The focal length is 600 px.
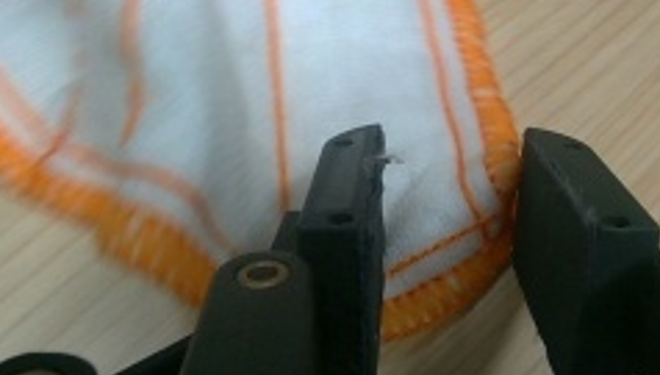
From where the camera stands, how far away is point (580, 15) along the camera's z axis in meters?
0.14

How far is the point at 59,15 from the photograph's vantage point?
4.69 inches

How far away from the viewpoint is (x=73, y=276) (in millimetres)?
112

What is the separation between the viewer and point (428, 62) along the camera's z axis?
0.11m

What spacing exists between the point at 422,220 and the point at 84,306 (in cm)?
6.0

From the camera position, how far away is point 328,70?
4.40 inches

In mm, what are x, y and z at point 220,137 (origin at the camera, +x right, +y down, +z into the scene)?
(-18, -8, 103)

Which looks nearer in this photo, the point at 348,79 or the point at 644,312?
the point at 644,312

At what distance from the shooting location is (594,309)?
71mm

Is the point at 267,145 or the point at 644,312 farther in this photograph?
the point at 267,145

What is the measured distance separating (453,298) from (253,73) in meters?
0.05

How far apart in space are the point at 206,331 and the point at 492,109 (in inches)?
2.60

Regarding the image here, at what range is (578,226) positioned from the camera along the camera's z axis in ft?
0.24

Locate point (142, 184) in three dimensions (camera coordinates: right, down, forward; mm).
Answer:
(-29, -1, 99)

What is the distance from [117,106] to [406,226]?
0.173ft

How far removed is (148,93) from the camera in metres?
0.10

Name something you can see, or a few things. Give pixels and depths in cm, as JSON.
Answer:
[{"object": "cloth", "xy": [226, 9], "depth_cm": 11.7}]
